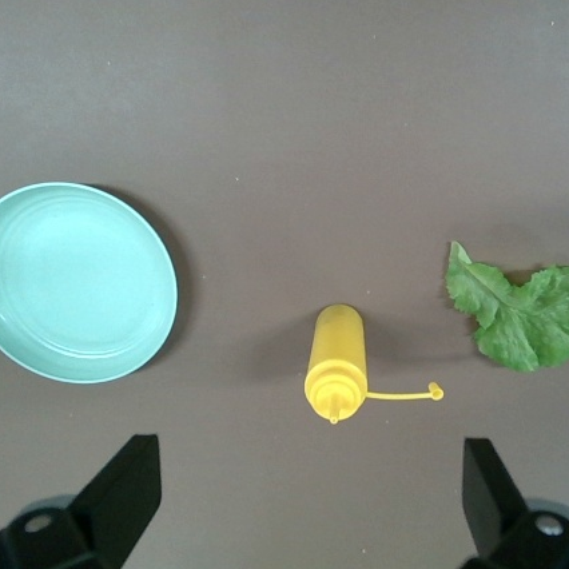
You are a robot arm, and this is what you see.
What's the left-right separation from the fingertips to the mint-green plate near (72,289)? 25.8 cm left
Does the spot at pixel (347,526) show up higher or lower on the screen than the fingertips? lower
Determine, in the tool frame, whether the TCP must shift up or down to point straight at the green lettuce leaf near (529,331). down
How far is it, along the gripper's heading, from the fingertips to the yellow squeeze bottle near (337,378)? about 21.1 cm
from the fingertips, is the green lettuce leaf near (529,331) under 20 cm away nope
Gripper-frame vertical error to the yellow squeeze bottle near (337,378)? 5.1 cm down
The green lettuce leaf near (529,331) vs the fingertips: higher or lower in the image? higher
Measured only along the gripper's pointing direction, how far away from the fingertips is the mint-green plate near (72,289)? about 34.4 cm
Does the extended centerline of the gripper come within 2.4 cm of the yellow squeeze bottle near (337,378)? nope
